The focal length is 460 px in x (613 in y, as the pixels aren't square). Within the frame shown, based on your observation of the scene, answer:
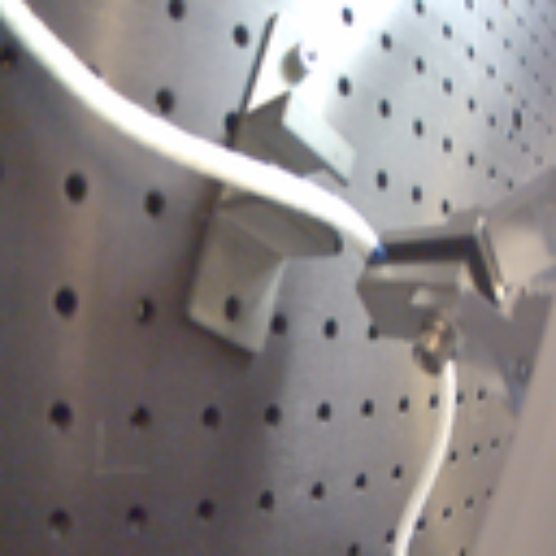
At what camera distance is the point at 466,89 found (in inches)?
9.29

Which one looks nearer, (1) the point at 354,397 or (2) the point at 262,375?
(2) the point at 262,375

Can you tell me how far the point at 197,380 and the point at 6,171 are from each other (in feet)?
0.247

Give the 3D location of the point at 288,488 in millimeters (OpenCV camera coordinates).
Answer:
(3, 59, 166)

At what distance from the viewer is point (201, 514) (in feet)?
0.493

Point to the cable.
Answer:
(206, 162)

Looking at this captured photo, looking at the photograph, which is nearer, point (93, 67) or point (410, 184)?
point (93, 67)

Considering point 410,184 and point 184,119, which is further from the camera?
point 410,184

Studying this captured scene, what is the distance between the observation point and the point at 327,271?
0.175 metres

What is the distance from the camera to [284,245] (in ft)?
0.481

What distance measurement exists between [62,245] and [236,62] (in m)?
0.074

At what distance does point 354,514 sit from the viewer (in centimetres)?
18.7

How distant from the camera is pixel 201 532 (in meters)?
0.144

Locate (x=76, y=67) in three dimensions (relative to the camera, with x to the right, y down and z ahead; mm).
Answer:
(-53, -42, 105)

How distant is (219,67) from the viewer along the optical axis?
146 millimetres

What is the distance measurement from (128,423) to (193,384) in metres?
0.023

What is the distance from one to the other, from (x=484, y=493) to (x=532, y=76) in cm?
22.7

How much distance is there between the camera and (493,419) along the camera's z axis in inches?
10.20
